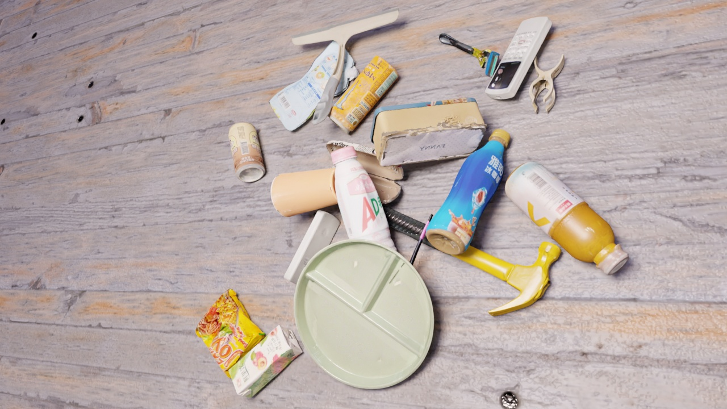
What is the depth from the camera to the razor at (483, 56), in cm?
91.9
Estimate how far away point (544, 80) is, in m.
0.809
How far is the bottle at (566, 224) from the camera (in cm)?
72.2
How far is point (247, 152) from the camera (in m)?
1.030
